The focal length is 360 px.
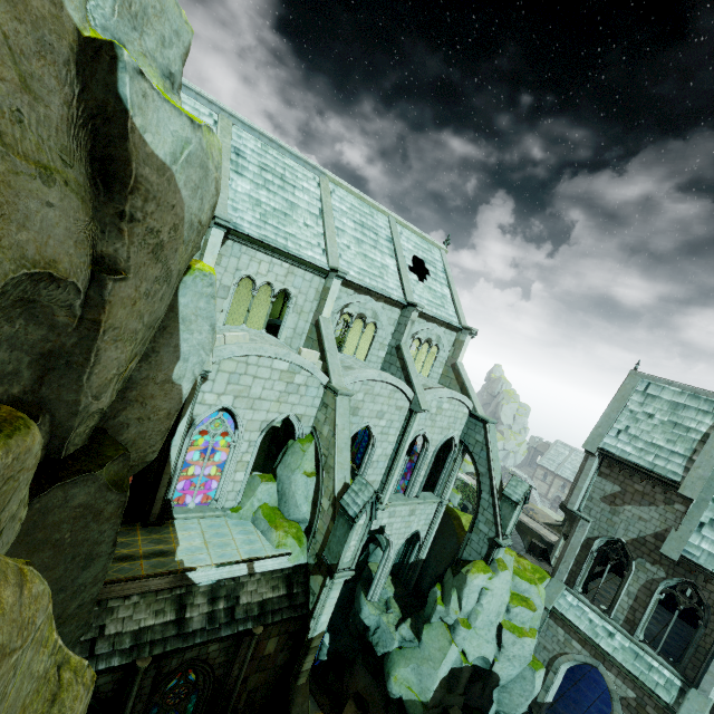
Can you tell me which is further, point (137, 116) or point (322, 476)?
point (322, 476)

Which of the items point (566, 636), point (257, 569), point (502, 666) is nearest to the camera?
point (257, 569)

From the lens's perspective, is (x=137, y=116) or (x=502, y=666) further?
(x=502, y=666)

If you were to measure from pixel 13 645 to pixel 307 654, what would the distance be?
49.3ft

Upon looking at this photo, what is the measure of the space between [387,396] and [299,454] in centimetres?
566

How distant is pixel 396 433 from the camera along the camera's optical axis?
66.0 feet

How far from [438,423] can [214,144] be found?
62.0 ft

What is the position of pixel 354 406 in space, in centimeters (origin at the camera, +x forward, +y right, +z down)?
(1777, -14, 247)

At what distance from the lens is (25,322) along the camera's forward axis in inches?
198

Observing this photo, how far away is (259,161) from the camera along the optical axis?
60.1 feet

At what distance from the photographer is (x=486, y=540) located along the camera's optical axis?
2094 centimetres

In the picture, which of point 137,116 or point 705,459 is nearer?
point 137,116

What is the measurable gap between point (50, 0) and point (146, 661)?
14.7 metres

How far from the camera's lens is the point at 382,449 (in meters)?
19.8

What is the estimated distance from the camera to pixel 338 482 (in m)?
14.4

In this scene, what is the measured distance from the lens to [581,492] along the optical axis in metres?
22.2

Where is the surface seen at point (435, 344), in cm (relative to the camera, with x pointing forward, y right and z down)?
(2491, 549, -90)

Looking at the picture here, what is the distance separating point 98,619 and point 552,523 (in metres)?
57.7

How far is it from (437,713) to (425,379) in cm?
1812

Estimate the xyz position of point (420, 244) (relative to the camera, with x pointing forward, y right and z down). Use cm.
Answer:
(2666, 471, -837)

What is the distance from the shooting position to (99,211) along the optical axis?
5336 millimetres

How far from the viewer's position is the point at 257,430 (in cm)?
1498

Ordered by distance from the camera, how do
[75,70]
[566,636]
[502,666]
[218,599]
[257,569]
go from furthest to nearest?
[566,636]
[502,666]
[257,569]
[218,599]
[75,70]
